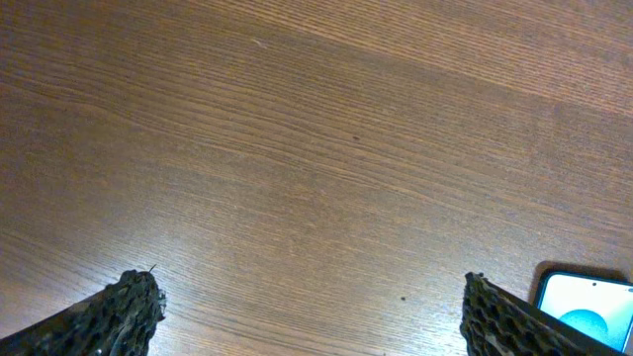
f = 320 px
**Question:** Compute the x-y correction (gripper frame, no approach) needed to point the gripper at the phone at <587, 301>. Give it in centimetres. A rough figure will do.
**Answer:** Right by 23 centimetres; down by 14 centimetres

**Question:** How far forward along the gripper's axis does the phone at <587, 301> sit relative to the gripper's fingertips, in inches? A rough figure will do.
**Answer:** Roughly 5 inches

